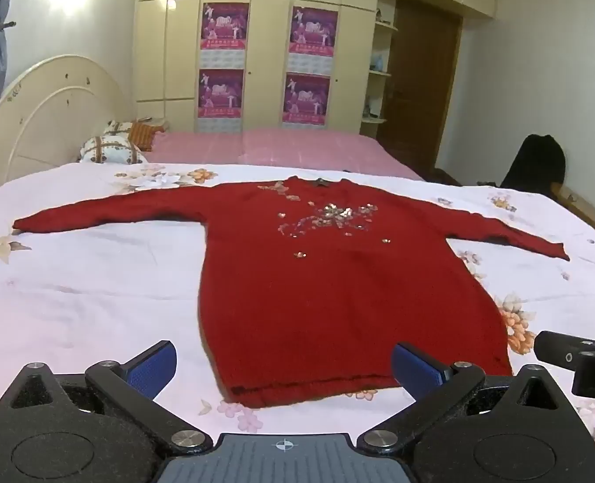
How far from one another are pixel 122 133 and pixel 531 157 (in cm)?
309.2

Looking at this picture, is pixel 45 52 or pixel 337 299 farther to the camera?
pixel 45 52

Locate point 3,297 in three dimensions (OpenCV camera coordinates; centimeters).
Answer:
(-44.2, 7.1, 34.7)

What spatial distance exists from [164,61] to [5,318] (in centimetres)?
275.2

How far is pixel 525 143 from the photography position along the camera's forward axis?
89.76 inches

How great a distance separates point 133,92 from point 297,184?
2.53 meters

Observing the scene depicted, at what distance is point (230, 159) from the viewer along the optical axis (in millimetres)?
1782

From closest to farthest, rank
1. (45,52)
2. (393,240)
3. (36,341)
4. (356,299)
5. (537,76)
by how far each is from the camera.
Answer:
(36,341) < (356,299) < (393,240) < (45,52) < (537,76)

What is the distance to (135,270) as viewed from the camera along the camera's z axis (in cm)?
45.3

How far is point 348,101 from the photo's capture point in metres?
2.81

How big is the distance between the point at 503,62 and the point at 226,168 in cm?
318.0

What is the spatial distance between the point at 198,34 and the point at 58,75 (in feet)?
4.72

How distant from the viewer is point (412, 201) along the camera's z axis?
2.526 feet

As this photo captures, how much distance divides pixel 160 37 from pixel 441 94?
2976 millimetres

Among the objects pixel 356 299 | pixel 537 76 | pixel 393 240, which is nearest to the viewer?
pixel 356 299

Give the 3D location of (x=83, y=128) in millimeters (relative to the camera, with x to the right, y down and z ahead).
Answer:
(-1277, -720, 1621)

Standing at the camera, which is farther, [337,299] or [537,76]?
[537,76]

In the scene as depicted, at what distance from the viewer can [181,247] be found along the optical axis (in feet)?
1.67

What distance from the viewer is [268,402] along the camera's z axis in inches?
11.81

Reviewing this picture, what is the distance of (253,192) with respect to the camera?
0.72 m

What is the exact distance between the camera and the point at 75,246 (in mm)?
479

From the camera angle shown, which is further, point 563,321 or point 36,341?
point 563,321

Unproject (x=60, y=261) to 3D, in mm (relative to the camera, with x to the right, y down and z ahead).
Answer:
(-386, 24, 441)
